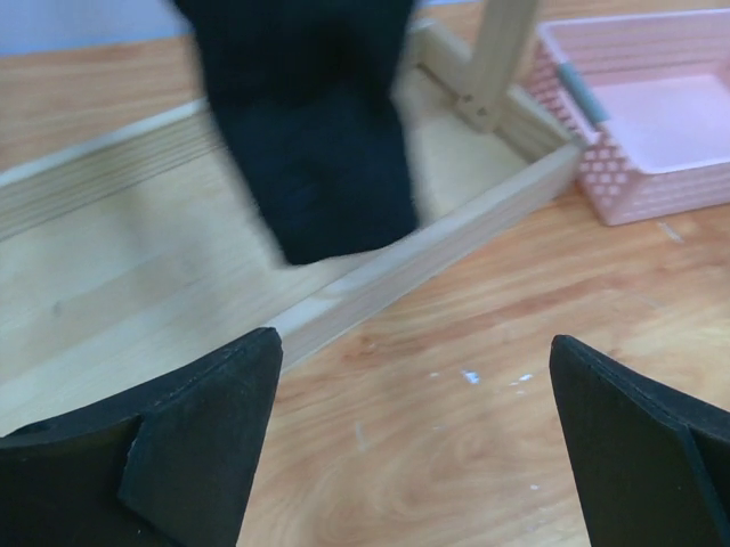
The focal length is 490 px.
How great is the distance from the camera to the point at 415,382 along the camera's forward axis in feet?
1.180

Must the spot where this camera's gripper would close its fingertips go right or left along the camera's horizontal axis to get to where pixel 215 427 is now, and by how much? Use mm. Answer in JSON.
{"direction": "left", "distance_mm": 46}

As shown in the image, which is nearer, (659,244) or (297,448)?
(297,448)

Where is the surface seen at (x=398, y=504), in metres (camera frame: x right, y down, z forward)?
(0.022, 0.150, 0.315)

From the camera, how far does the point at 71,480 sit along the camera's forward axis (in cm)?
6.6

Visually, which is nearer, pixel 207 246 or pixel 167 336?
pixel 167 336

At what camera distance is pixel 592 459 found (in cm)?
10.7

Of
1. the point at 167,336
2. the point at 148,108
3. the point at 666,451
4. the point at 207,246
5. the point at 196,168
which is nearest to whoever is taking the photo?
the point at 666,451

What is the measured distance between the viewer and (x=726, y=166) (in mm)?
389

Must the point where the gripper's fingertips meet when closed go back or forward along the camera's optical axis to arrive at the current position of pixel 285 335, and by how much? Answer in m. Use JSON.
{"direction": "forward", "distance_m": 0.178}

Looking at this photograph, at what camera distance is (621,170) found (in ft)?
1.281

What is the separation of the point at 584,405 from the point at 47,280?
0.405 metres

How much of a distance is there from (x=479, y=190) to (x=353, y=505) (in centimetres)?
29.1

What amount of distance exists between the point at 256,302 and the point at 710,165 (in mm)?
383

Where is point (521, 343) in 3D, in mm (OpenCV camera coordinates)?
(124, 55, 377)

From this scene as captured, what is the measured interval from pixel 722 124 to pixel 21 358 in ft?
2.318

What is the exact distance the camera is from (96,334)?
0.370 metres

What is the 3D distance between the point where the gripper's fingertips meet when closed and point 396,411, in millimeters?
214

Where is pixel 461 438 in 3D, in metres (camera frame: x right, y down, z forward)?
(0.068, 0.115, 0.338)

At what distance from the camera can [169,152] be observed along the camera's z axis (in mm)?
443

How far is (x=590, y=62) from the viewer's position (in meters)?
0.521

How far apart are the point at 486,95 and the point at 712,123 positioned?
0.951ft

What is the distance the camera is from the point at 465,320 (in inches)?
15.26

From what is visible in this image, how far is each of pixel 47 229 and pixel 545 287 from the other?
0.410m

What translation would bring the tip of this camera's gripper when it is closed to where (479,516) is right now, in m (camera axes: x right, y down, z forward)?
(0.061, 0.138, 0.163)

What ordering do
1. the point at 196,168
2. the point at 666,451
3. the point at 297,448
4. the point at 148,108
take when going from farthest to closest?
the point at 148,108, the point at 196,168, the point at 297,448, the point at 666,451

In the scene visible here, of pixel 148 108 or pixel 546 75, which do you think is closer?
pixel 546 75
